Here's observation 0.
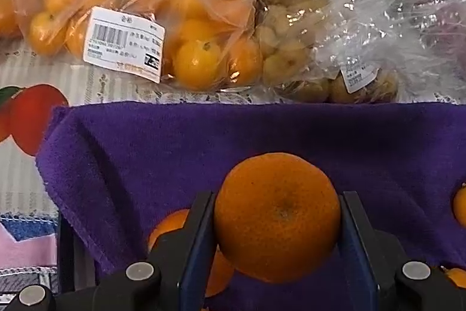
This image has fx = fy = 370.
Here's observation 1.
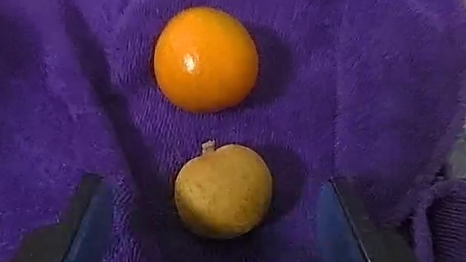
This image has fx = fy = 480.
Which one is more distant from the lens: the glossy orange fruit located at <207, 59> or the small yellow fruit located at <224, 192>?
the glossy orange fruit
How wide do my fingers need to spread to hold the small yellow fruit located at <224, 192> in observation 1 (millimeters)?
about 28 mm
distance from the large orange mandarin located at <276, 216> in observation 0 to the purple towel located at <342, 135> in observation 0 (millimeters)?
about 133 mm
